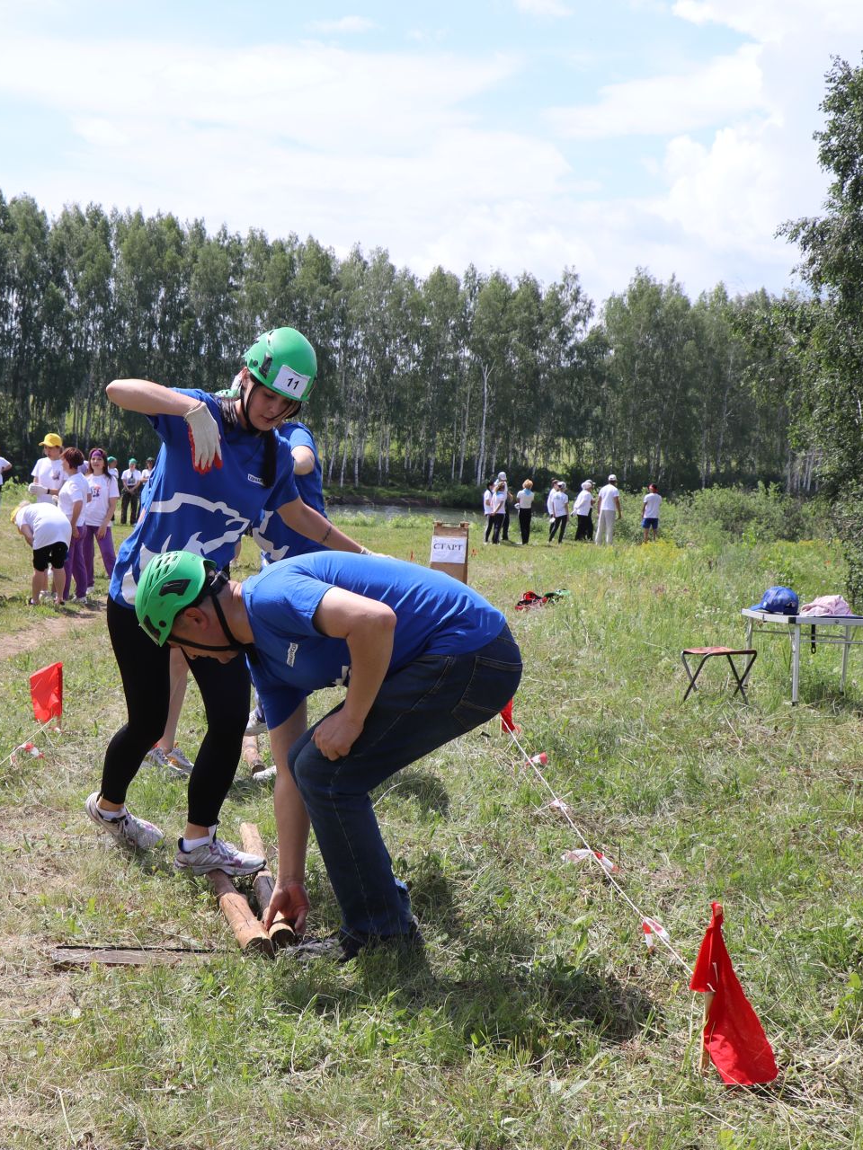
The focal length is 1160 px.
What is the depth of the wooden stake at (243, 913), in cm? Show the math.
Endpoints: (217, 871), (260, 953)
Actual span ~ 32.0 cm
Span in the image = sqrt((260 - 217)**2 + (953 - 871)**2) = 93 px
Distance = focal length * actual span / span in the image = 1160 * 32.0 / 93 = 399.1 cm
